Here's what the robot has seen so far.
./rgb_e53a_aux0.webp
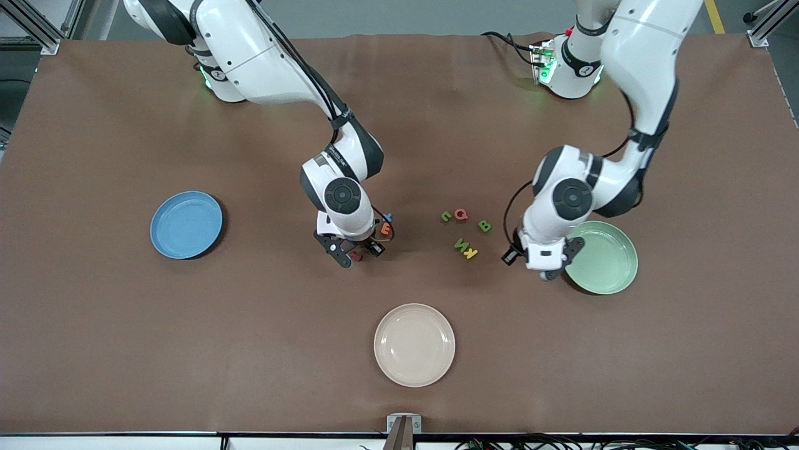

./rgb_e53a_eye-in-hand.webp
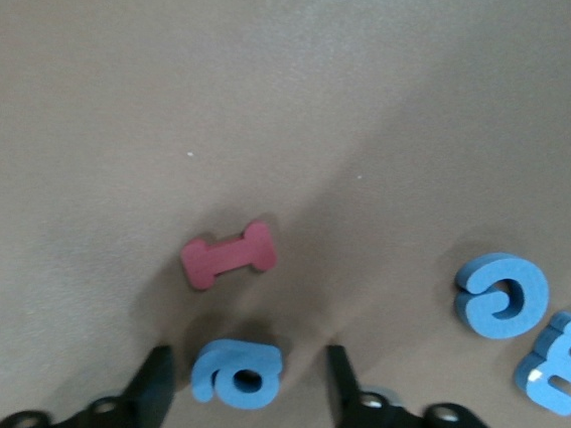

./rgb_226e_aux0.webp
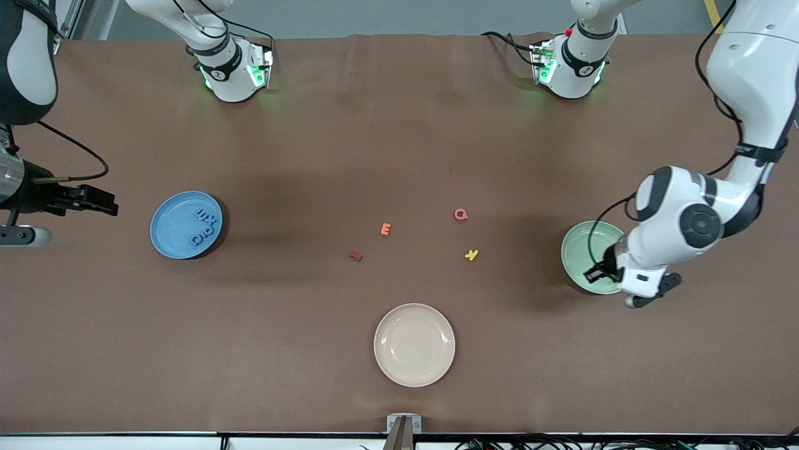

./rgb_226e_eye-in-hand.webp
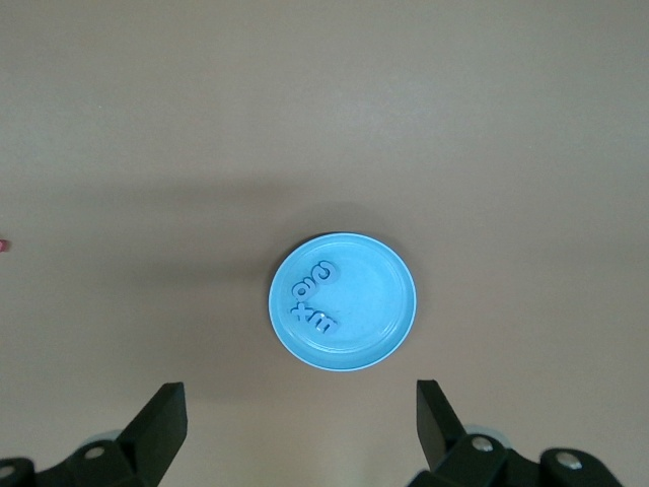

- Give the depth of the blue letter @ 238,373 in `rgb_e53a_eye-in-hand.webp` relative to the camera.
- roughly 15.0cm
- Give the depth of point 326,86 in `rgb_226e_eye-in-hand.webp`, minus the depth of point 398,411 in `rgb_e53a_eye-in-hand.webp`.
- 37.3cm
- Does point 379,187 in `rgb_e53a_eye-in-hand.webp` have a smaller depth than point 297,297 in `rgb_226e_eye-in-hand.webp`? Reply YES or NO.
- YES
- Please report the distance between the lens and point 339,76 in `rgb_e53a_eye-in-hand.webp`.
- roughly 13.7cm
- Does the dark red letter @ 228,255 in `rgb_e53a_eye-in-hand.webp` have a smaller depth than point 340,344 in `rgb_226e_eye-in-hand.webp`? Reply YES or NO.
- YES
